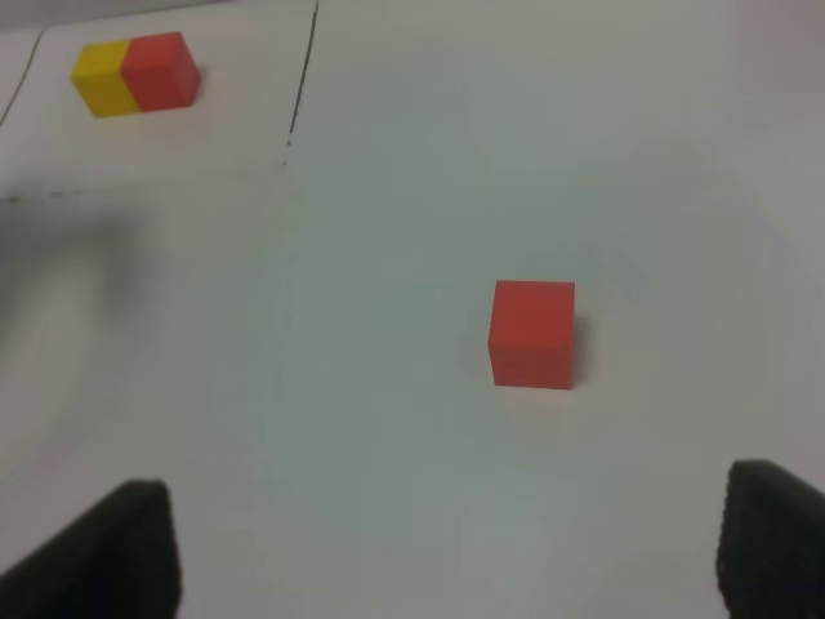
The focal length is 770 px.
Input: Which way is the red cube at (x=533, y=332), left or right of the gripper jaws? Tell me briefly.
Output: Right, that's it.
Input: What forward advance puts the fingertips level with the red cube at (x=533, y=332)? (Unit: millimetres) Roughly is fine. Tell me briefly.
Output: 241 millimetres from the fingertips.
